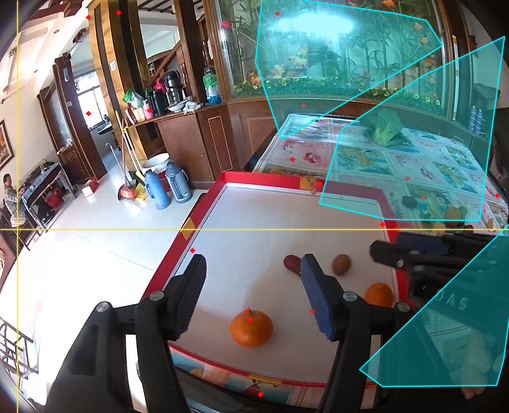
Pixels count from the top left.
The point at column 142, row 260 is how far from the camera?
1.201 m.
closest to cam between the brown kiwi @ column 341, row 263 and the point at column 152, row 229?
The brown kiwi @ column 341, row 263.
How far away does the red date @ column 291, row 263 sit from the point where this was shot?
0.196 m.
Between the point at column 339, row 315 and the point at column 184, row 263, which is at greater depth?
The point at column 184, row 263.
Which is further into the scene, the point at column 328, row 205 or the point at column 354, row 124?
The point at column 354, row 124.
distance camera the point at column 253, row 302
0.177 m.
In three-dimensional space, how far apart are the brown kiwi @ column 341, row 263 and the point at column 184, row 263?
0.178 m.
